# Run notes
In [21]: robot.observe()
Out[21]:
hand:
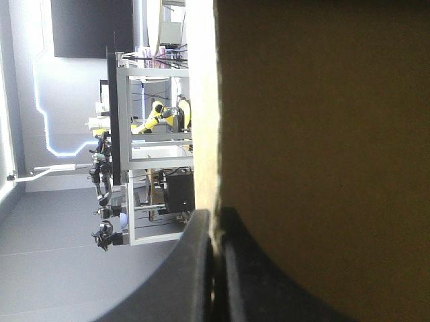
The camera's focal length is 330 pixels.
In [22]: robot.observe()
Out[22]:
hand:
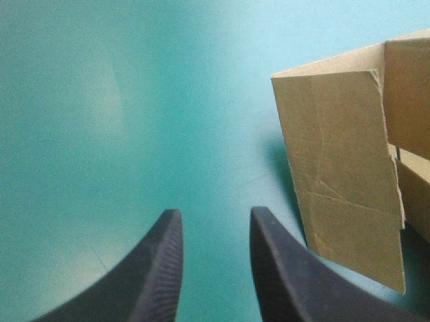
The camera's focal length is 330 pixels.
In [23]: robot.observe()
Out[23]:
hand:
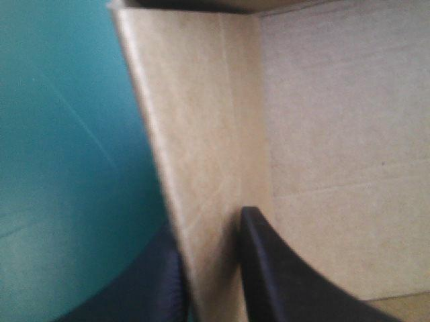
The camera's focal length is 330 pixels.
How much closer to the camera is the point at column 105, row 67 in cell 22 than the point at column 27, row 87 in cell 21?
13.6 feet.
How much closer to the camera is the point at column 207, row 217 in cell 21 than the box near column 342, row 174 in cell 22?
0.5 feet.
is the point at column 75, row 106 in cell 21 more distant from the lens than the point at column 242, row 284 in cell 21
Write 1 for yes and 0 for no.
1
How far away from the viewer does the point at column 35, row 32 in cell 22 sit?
1.5 feet.
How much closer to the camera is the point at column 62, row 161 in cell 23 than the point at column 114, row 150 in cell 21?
5.6 feet.
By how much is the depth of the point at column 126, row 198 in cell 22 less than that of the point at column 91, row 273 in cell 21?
10.7 feet.
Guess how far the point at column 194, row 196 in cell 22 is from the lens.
1.2 feet.
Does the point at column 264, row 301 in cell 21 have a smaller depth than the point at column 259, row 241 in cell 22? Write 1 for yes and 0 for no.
1
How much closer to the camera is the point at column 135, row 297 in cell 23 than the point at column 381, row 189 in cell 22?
0.5 feet.
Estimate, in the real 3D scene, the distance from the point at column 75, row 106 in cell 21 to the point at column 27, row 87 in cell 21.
2.1 feet.
